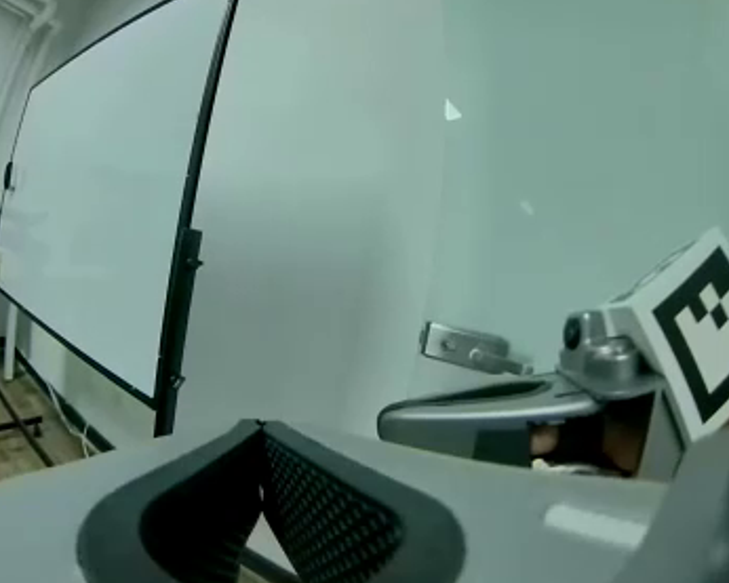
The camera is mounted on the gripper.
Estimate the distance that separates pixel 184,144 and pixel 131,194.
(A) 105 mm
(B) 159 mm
B
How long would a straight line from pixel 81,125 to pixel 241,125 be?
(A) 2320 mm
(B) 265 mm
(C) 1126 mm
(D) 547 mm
D
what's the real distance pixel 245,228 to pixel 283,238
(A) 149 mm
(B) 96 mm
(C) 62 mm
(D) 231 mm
A
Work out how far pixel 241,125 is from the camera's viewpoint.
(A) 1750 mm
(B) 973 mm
B
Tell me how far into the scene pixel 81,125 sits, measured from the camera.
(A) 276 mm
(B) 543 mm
B
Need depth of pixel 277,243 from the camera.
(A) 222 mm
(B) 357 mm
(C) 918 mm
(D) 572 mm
C
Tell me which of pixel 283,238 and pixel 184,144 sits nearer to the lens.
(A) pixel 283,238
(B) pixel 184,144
B
